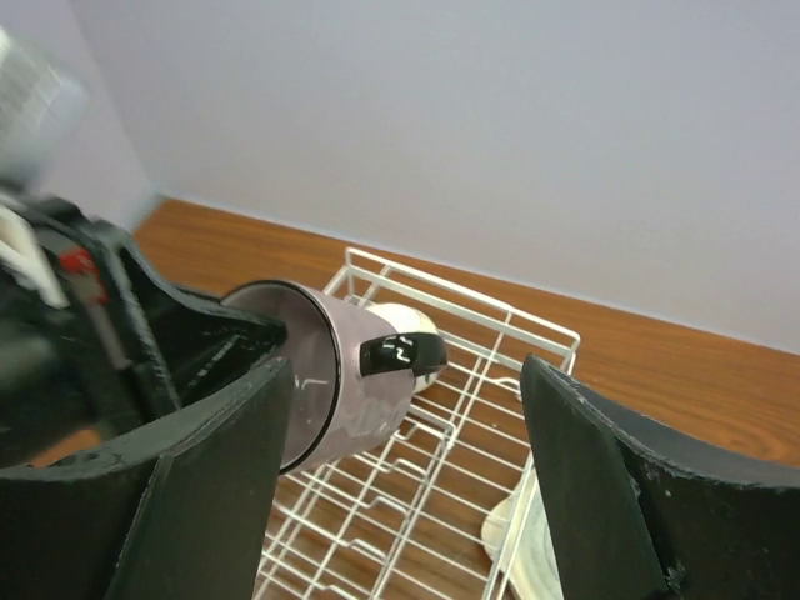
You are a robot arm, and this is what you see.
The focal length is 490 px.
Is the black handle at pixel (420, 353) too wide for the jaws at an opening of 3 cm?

No.

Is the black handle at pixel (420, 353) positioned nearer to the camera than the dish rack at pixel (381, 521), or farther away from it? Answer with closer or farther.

Closer.

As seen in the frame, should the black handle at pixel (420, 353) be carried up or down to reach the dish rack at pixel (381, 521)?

Down.

